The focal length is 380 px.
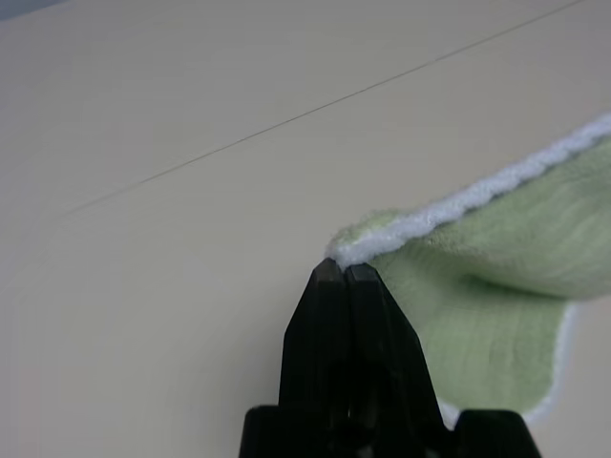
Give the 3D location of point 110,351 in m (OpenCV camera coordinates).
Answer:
(-0.155, 0.096, 0.298)

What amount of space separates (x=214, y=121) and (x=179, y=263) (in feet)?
0.637

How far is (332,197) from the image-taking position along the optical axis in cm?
35.2

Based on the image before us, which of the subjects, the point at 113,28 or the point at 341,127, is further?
the point at 113,28

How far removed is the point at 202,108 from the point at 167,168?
0.336 ft

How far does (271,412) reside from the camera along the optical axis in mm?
60

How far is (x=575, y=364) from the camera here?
23.0 cm

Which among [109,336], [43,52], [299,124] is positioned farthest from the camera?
[43,52]

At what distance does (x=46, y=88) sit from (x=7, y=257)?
316 millimetres

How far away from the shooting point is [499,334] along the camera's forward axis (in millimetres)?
225

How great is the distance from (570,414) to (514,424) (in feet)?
0.715

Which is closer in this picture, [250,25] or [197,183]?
[197,183]

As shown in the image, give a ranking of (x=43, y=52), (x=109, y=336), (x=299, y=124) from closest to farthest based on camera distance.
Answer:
(x=109, y=336) < (x=299, y=124) < (x=43, y=52)

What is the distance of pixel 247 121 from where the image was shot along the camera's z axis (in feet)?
1.434

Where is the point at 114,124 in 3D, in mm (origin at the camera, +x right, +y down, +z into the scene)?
(-244, -137, 478)

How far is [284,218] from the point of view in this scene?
34.7 centimetres

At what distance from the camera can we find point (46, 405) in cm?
28.1

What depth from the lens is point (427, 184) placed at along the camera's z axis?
343mm

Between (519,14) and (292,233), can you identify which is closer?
(292,233)

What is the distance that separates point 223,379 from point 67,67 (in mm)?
578

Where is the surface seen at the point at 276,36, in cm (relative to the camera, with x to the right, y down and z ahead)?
(-4.1, -28.0, 53.9)

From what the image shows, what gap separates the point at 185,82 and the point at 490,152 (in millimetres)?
390

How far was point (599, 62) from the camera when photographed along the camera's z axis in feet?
1.322
